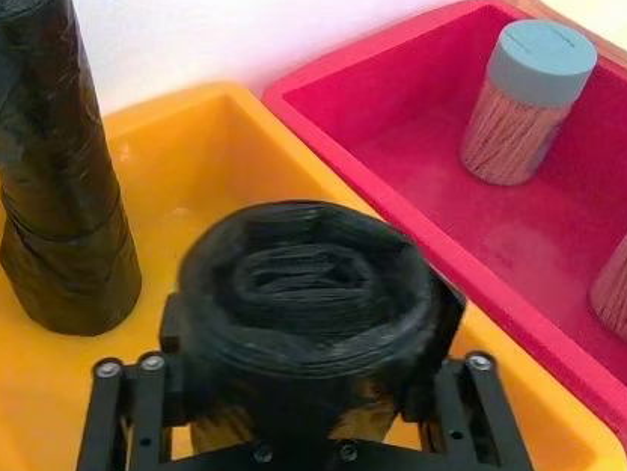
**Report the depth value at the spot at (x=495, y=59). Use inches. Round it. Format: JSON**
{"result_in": 13}

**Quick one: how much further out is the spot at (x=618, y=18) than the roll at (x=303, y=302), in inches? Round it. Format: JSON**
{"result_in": 15}

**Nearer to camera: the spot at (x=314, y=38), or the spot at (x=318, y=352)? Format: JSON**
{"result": "spot at (x=318, y=352)"}

